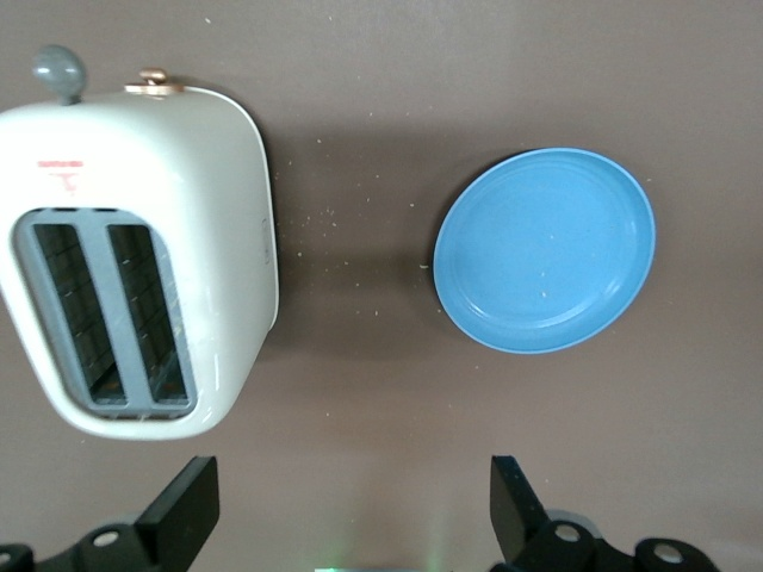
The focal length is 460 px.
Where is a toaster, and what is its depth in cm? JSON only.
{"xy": [138, 273], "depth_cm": 29.1}
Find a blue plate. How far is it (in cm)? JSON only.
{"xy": [544, 250], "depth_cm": 43.1}
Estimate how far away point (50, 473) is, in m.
0.555
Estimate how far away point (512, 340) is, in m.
0.460
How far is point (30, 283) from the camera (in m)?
0.272
